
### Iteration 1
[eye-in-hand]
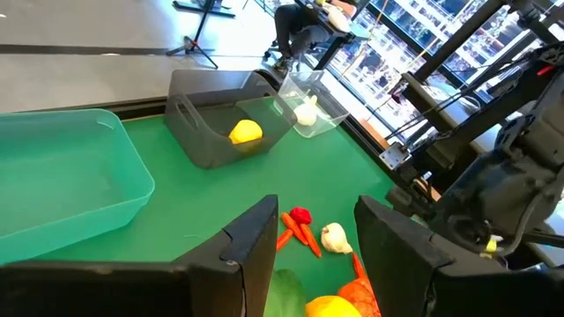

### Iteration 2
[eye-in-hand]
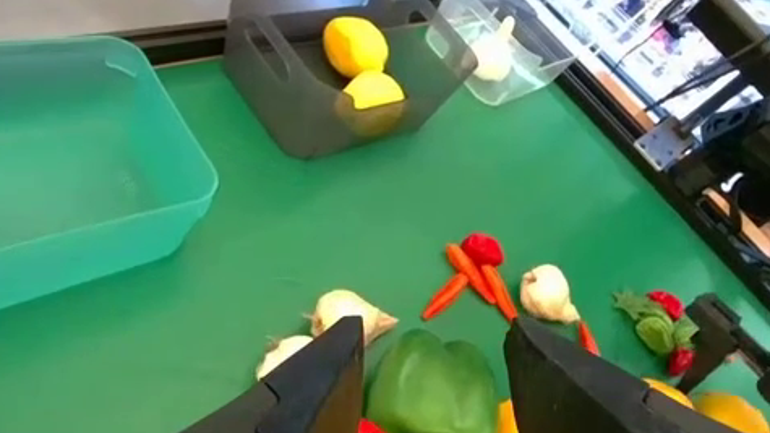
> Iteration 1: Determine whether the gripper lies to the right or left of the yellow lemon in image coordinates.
Right.
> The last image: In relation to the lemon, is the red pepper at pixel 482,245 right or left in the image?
Right.
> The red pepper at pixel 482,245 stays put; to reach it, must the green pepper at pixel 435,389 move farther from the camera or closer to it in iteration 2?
Farther.
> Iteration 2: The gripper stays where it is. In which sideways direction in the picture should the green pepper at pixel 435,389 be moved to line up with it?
Left.
